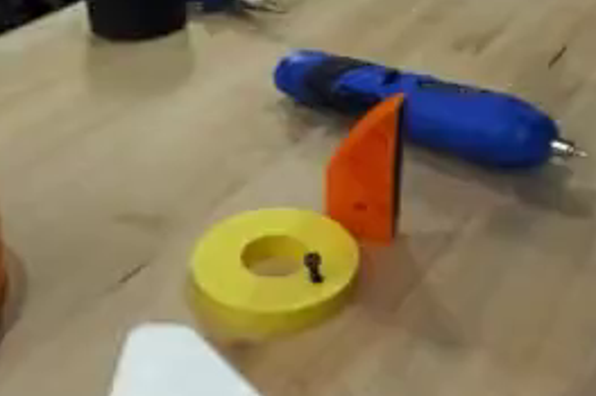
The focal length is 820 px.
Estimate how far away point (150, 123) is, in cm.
58.6
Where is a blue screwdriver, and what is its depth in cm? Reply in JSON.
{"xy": [467, 121], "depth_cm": 51.9}
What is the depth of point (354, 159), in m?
0.447
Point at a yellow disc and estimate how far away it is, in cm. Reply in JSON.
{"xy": [261, 297], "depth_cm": 41.0}
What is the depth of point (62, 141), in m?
0.564
